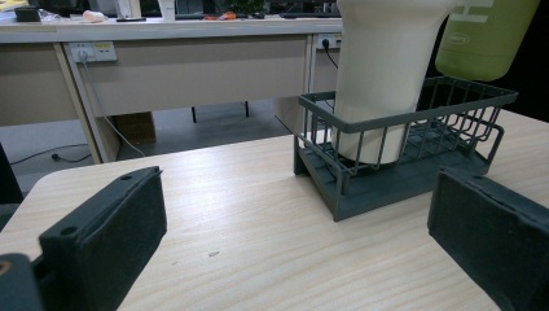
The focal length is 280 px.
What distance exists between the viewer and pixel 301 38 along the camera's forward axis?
5.043 feet

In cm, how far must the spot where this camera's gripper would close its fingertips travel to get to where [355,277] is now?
15.5

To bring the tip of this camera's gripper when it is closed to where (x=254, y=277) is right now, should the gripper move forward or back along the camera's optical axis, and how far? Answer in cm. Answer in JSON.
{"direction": "forward", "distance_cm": 11.2}

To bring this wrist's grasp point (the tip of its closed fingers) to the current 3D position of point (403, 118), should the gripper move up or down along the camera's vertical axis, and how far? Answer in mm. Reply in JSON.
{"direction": "up", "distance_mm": 41}

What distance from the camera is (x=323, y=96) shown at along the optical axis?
31.5 centimetres

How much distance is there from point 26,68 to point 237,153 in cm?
130.3

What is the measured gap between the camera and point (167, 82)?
1.408 m

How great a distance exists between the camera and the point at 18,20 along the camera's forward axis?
127.6 centimetres

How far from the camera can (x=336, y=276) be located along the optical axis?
22.6 cm

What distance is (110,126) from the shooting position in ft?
5.240

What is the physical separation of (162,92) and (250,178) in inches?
49.11

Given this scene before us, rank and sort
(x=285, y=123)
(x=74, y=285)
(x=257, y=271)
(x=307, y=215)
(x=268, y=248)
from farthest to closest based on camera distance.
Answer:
(x=285, y=123) > (x=307, y=215) > (x=268, y=248) > (x=257, y=271) > (x=74, y=285)

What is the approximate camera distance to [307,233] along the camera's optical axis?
26.8 centimetres

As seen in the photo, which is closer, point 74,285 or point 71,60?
point 74,285

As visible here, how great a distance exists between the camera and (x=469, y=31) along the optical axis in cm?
27.8

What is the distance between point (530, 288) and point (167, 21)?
154.5cm

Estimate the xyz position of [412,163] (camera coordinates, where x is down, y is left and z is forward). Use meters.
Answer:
(0.010, -0.165, 0.334)

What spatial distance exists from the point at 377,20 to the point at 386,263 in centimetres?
20.1

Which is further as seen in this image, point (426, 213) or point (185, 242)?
point (426, 213)

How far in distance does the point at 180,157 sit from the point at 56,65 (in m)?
1.206

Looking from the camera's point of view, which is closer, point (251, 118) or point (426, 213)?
point (426, 213)

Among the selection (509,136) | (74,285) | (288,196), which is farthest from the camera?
(509,136)

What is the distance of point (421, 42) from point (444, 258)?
185mm

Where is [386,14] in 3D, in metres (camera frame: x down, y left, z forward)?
(-0.109, -0.087, 0.217)

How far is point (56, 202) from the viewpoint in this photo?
12.26 inches

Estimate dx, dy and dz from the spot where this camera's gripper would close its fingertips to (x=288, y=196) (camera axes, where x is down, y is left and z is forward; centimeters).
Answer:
(3.9, -0.6, 20.6)

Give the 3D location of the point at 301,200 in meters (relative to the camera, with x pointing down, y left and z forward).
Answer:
(0.050, -0.030, 0.313)
